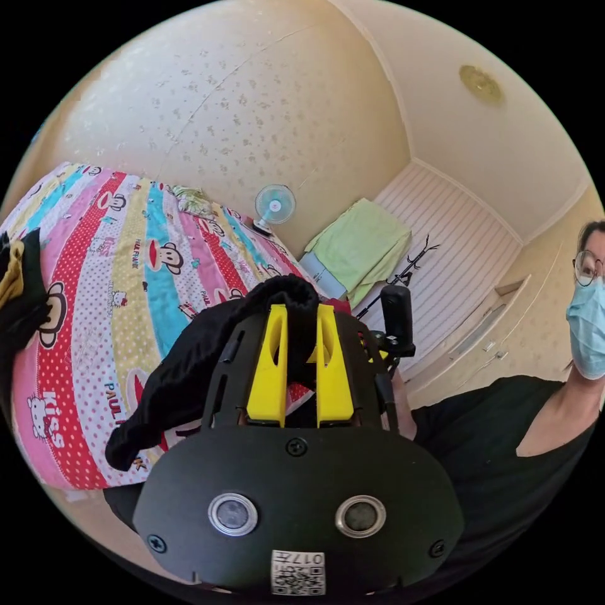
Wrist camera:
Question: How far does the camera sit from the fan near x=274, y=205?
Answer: The camera is 157.0 centimeters from the fan near x=274, y=205.

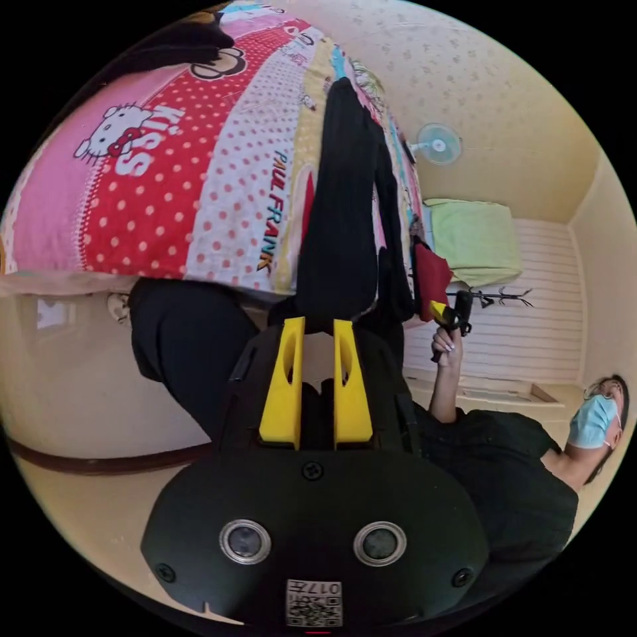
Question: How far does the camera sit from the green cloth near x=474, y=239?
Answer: The camera is 178.6 centimeters from the green cloth near x=474, y=239.

